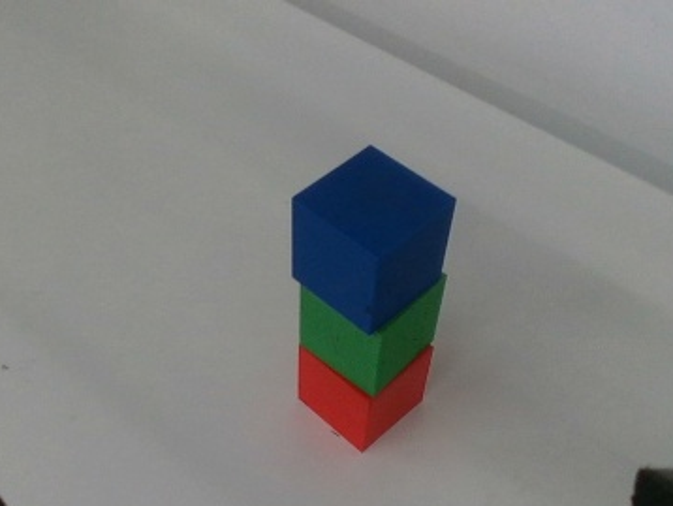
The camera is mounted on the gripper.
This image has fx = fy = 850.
**Question:** Sweeping a ruler's edge bottom-to-top across the picture, which object does it meet first, the green cube near 369,358 or the blue cube near 373,215?
**Answer:** the green cube

**Question:** Suppose the photo is turned upside down. Does the green cube near 369,358 end up nearer the top than the blue cube near 373,215?
**Answer:** yes

